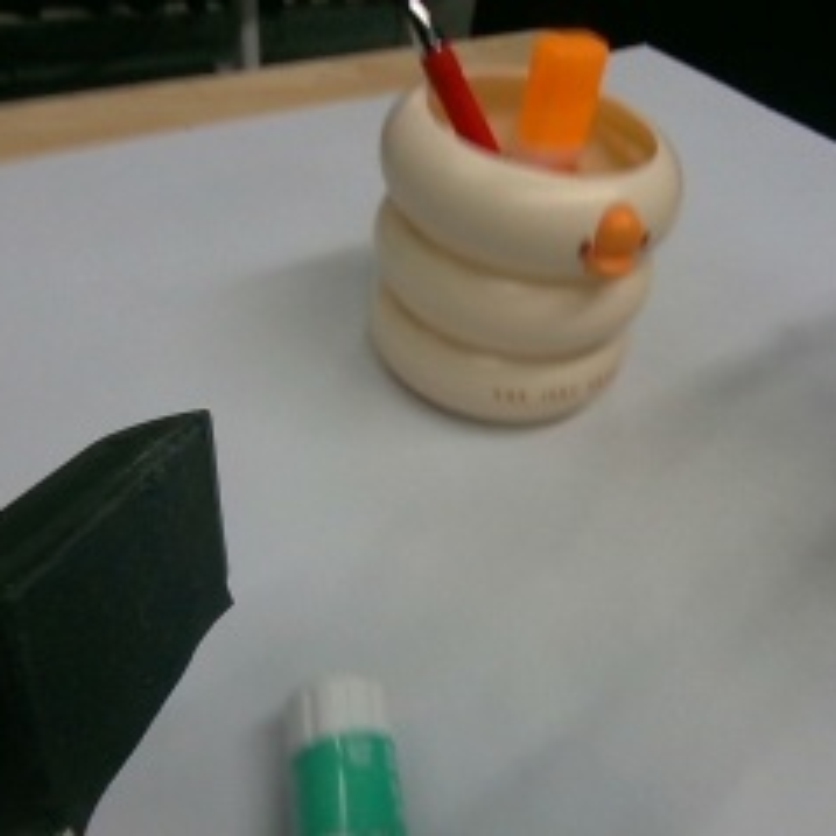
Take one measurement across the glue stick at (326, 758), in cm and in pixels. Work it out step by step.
Real size: about 2.4 cm
Edges: (286, 762), (394, 753)
Size in pixels = sqrt((394 - 286)^2 + (762 - 753)^2) = 108 px
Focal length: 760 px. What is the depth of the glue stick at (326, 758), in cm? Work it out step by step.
Distance = focal length * real size / size in pixels = 760 * 2.4 / 108 = 16.9 cm
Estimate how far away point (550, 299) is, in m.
0.243
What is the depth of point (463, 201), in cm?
22.6
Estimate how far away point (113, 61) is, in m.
1.771
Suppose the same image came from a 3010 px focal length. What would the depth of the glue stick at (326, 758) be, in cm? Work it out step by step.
Distance = focal length * real size / size in pixels = 3010 * 2.4 / 108 = 66.9 cm
